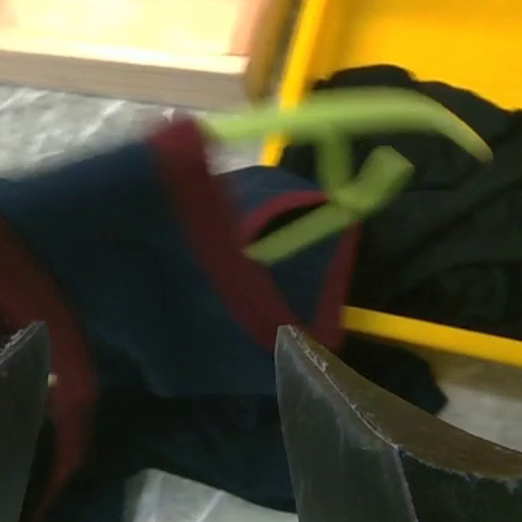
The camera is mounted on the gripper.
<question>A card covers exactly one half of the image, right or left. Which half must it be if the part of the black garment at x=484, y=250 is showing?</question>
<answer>left</answer>
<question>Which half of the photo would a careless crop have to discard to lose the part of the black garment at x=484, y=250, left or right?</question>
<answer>right</answer>
